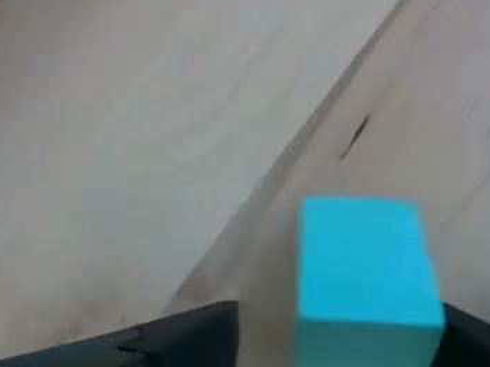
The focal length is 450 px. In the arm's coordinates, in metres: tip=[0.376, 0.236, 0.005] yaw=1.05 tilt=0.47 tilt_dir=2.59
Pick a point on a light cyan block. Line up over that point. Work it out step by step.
Light cyan block: pixel (372, 316)
Going straight down, the gripper lands at: (329, 322)
Error right in the picture ≈ 0.005 m
Error up in the picture ≈ 0.002 m
Picture right, in the arm's axes = (cos(yaw), sin(yaw)) = (cos(1.05), sin(1.05)) = (0.498, 0.867)
Picture up, in the arm's axes = (-sin(yaw), cos(yaw)) = (-0.867, 0.498)
Move = error right × picture right + error up × picture up = 0.005 × (0.498, 0.867) + 0.002 × (-0.867, 0.498) = (0.001, 0.005) m
New position = tip + move = (0.376, 0.236) + (0.001, 0.005) = (0.377, 0.241) m
Length of the move = √(0.001² + 0.005²) = 0.005 m
Lined up already (within 0.02 m)? 0.005 < 0.02, so yes
